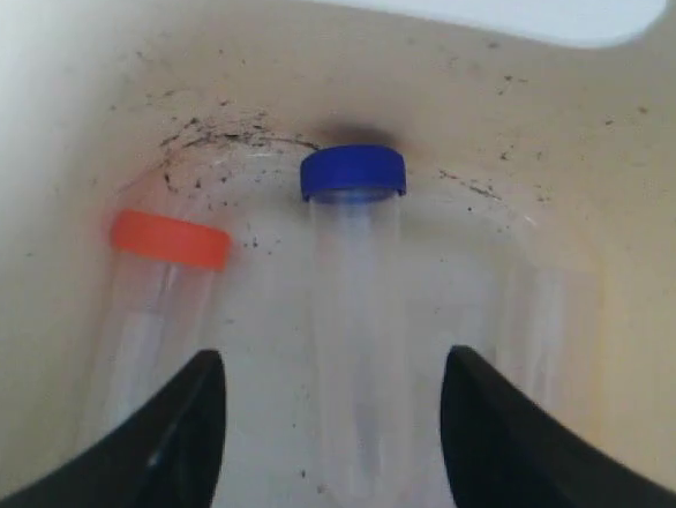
In the depth comparison of the orange-capped tube at (159, 285) and the spot at pixel (127, 34), the closer one is the spot at pixel (127, 34).
In the depth comparison of the spot at pixel (1, 436) and the spot at pixel (323, 237), the closer one is the spot at pixel (1, 436).
The blue-capped tube at (355, 285) sits 0.188 m from the camera.
From the lens, the spot at pixel (286, 241) is about 0.189 m away.
The spot at pixel (450, 335) has a depth from the camera of 0.186 m.
Measured from the camera, the spot at pixel (359, 348) is 0.186 m away.
A straight line from the blue-capped tube at (355, 285) to the orange-capped tube at (159, 285) would be 0.064 m long.
